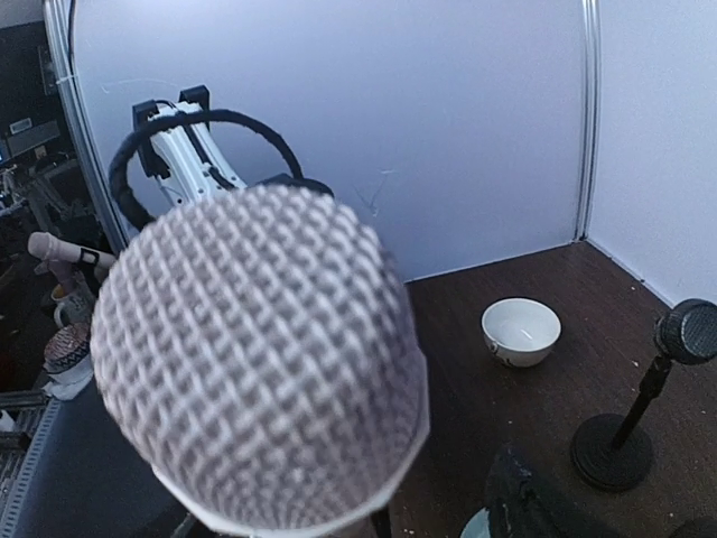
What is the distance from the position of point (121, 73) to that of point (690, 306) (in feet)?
2.582

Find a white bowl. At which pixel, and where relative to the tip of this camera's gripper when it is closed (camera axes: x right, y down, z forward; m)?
(521, 331), offset (0.240, 0.045, 0.453)

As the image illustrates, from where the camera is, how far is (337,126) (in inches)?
25.33

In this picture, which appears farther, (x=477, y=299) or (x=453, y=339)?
(x=477, y=299)

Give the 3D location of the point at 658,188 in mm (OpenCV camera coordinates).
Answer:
(569, -150, 573)

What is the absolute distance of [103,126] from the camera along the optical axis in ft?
1.768

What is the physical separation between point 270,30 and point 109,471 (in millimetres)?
735

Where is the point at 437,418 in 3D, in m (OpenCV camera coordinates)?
(0.097, 0.201, 0.470)

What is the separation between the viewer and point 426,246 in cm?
79.0

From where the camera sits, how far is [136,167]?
23.23 inches

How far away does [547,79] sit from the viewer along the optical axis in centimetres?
65.7

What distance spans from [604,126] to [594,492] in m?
0.717

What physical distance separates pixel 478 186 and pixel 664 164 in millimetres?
390

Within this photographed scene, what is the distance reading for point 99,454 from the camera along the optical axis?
17.33 inches

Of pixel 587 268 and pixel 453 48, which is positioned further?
pixel 587 268

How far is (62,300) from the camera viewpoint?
0.644 meters

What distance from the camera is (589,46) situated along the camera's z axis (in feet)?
2.021

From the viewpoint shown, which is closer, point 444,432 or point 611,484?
point 611,484
